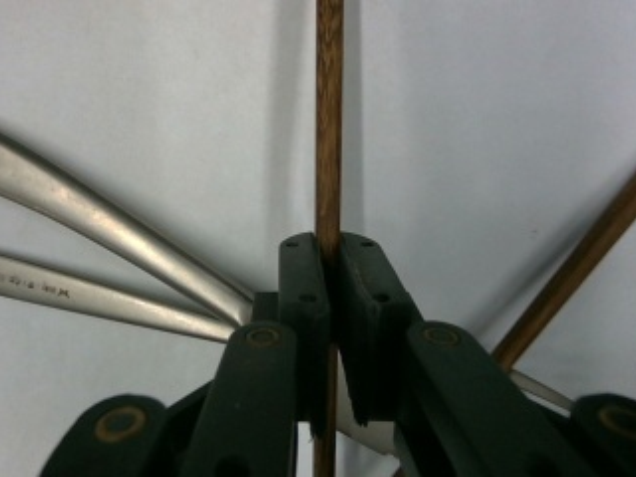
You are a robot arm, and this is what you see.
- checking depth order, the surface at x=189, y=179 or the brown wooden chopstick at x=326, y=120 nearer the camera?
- the brown wooden chopstick at x=326, y=120
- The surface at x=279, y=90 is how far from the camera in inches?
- approx. 4.7 inches
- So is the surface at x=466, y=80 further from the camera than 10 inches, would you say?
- no
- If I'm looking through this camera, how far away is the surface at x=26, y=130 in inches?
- approx. 4.7 inches
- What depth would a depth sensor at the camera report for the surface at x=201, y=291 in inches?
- approx. 4.9 inches
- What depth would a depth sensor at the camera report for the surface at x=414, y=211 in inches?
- approx. 5.0 inches
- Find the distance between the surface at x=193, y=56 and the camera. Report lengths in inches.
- approx. 4.6 inches
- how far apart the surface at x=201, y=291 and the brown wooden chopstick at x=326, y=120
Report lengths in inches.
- approx. 2.4 inches
